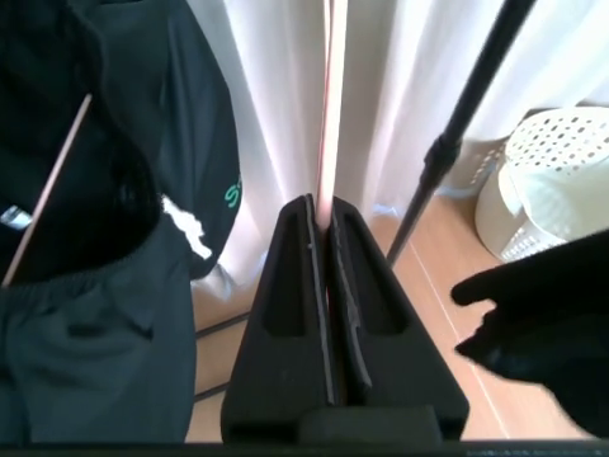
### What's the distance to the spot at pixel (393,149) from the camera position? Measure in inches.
Approximately 40.2 in

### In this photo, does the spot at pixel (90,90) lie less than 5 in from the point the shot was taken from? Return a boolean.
False

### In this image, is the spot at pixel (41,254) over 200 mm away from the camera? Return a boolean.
True

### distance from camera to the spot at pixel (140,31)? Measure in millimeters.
Approximately 347 mm

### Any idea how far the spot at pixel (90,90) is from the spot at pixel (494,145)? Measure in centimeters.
Approximately 104.2 cm

